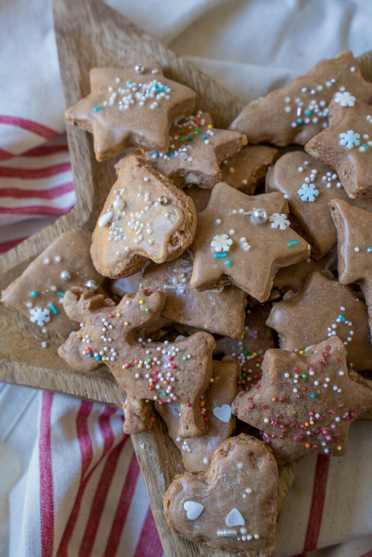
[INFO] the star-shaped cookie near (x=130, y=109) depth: 27.6 centimetres.
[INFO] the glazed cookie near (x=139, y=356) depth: 26.1 centimetres.
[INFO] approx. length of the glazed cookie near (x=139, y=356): 7.2 centimetres.
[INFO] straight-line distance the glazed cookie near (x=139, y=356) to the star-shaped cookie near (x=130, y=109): 9.9 centimetres.
